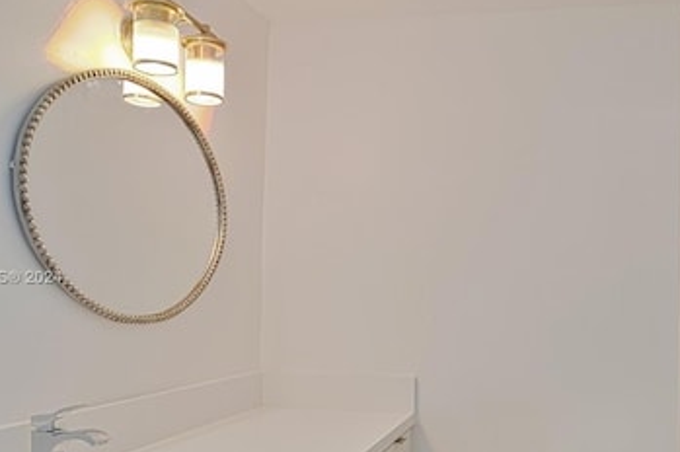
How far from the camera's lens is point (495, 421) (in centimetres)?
244

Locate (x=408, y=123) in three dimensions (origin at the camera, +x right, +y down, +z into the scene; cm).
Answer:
(26, -38, 264)

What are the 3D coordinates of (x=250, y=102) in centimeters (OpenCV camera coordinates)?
(-32, -45, 268)

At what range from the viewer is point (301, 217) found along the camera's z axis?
2.73 m

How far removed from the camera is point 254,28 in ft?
8.91

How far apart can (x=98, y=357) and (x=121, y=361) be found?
0.09m

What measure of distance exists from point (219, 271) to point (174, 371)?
414 mm

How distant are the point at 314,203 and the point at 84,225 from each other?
1.08m

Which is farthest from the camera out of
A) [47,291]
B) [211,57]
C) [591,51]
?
[591,51]

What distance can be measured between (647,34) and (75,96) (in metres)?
1.88

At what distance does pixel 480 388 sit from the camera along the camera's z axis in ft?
8.09

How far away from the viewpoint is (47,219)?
1.65m

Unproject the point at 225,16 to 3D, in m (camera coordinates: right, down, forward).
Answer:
(-0.37, -0.70, 2.50)

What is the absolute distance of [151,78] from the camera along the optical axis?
2.04 metres

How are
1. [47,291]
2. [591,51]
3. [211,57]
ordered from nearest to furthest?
[47,291]
[211,57]
[591,51]

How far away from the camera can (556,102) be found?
2.50 metres

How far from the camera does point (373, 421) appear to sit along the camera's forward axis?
2358 mm

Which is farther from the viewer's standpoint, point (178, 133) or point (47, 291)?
point (178, 133)

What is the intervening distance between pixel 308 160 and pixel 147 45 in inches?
37.8

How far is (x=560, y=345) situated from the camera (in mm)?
2399

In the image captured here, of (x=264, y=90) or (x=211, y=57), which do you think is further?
(x=264, y=90)

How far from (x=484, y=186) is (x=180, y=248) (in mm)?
1084
